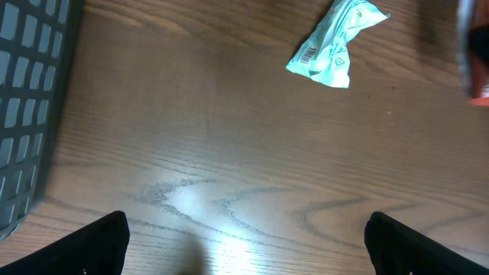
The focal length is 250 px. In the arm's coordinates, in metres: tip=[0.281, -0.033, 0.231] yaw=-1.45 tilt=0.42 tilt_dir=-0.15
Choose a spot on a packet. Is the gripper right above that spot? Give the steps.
Packet: pixel (319, 62)
Spot straight below the gripper: (224, 153)
Error right in the image ≈ 0.111 m
Error up in the image ≈ 0.115 m
Image right, in the arm's axes = (cos(yaw), sin(yaw)) = (cos(-1.45), sin(-1.45)) = (0.121, -0.993)
Image up, in the arm's axes = (-sin(yaw), cos(yaw)) = (0.993, 0.121)
Move = error right × image right + error up × image up = 0.111 × (0.121, -0.993) + 0.115 × (0.993, 0.121) = (0.128, -0.096) m
Goal = tip + move = (0.281, -0.033) + (0.128, -0.096) = (0.409, -0.129) m
Distance to move = √(0.128² + (-0.096)²) = 0.160 m
Lined up (within 0.02 m)? 0.160 ≥ 0.02, so no
